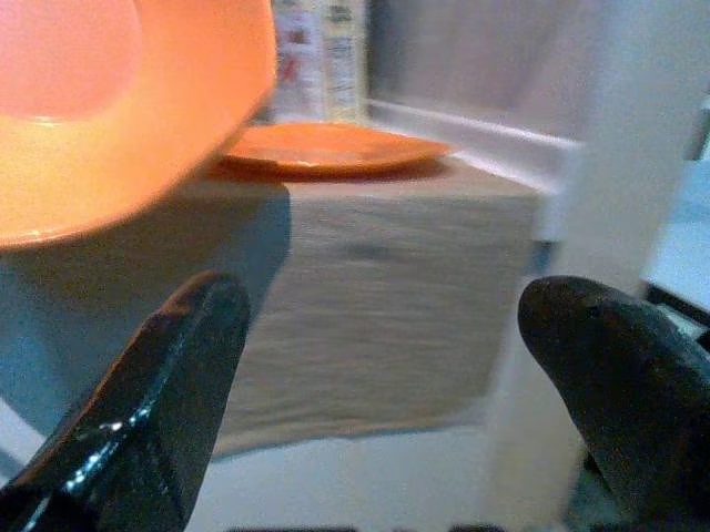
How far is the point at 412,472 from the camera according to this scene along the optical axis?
0.393 m

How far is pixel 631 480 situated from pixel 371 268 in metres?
0.219

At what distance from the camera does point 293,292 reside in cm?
28.2

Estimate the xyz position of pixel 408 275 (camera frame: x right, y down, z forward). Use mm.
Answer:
(34, 10, 292)

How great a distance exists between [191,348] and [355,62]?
22.00 inches

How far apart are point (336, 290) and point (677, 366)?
232 mm

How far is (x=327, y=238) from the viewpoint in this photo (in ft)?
0.888

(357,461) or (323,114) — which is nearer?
(357,461)

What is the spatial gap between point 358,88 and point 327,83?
0.047 m

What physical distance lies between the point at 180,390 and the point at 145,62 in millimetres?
209

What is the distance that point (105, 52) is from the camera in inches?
8.38

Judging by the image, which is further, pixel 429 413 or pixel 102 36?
pixel 429 413

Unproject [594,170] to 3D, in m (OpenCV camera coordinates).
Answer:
(0.157, -0.060, 0.295)

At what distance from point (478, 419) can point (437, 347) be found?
98 mm

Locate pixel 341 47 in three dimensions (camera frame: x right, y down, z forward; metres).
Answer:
(-0.019, -0.258, 0.538)

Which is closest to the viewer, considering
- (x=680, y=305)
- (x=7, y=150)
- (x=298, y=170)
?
(x=7, y=150)

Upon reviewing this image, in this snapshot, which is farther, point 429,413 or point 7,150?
point 429,413

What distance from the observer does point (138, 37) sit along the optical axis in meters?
0.217

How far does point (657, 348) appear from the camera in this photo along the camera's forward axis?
66mm

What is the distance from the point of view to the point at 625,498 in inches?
2.82

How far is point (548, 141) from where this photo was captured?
33.4 cm

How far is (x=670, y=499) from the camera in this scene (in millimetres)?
63

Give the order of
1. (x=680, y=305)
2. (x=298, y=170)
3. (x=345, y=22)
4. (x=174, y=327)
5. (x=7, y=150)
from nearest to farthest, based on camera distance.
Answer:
(x=174, y=327) → (x=7, y=150) → (x=298, y=170) → (x=680, y=305) → (x=345, y=22)
